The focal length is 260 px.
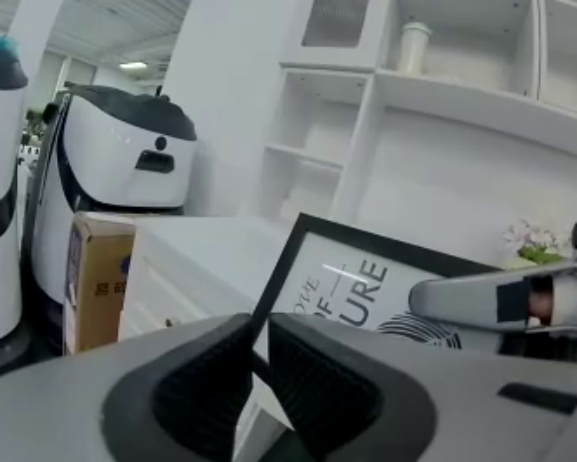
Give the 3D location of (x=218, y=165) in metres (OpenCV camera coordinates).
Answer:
(-0.337, -0.310, 1.194)

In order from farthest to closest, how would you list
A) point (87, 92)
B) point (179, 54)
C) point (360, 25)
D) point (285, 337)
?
point (179, 54), point (87, 92), point (360, 25), point (285, 337)

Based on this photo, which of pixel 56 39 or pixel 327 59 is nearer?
pixel 327 59

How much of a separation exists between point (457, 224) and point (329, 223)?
71.7cm

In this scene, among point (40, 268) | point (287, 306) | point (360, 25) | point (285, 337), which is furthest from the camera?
point (40, 268)

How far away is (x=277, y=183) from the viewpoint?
90.3cm

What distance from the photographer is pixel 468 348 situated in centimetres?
14.8

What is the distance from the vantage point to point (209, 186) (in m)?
1.225

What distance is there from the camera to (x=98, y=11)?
2328mm

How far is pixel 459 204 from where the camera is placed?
75.0cm

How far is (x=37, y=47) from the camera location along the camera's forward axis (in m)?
0.735

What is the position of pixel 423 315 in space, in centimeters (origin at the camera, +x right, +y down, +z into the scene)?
(8.5, 5.4, 15.9)

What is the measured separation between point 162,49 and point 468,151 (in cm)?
474.3

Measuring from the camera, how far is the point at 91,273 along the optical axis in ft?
1.804

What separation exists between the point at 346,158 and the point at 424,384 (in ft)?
2.083

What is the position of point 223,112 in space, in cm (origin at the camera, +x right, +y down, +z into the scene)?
(-31.7, -58.6, 117.4)

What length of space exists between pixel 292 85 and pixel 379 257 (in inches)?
29.24

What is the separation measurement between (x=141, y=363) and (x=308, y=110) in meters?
0.971

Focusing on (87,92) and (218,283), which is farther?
(87,92)

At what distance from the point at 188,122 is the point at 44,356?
111.8cm

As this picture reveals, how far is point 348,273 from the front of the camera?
0.697 feet

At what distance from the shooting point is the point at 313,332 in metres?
0.097

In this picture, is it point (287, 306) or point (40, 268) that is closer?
point (287, 306)
